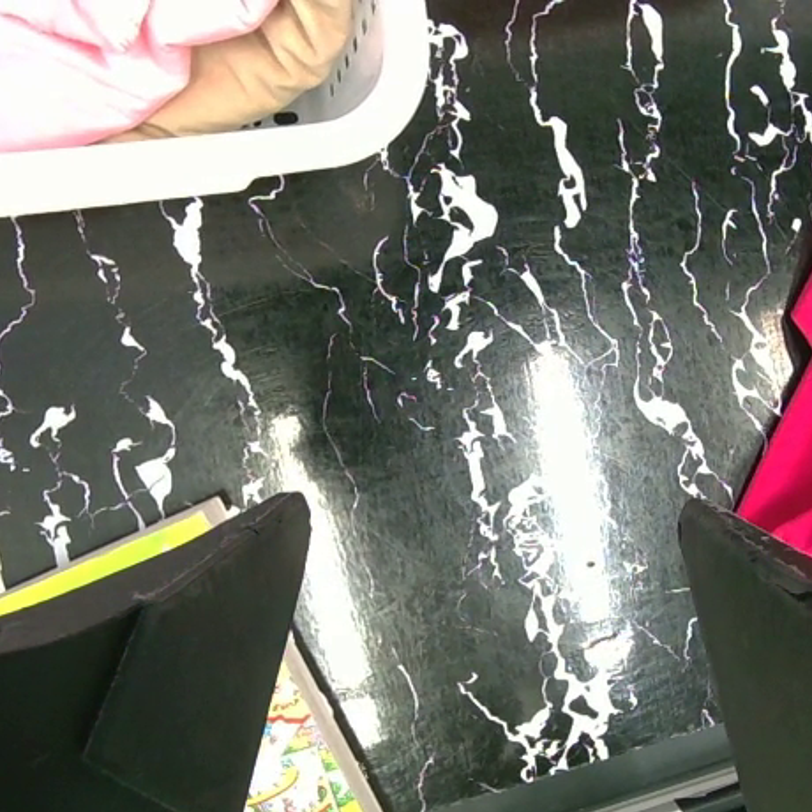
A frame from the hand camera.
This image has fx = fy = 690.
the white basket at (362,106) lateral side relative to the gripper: left
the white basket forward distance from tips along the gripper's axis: 5.3 inches
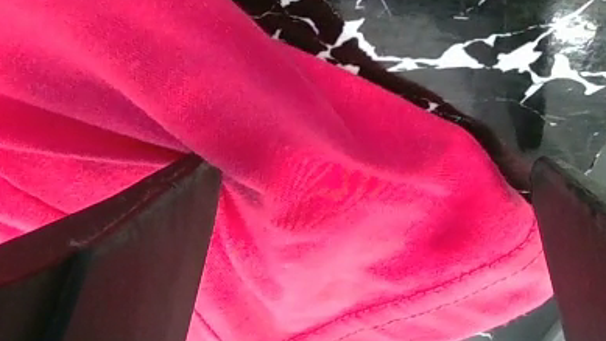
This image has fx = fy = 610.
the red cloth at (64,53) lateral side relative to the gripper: left
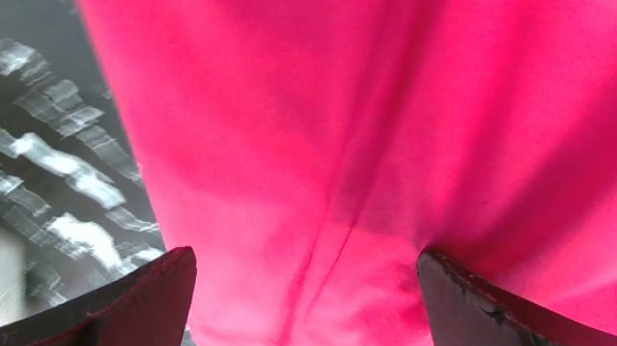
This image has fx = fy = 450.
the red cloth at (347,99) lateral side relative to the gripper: right
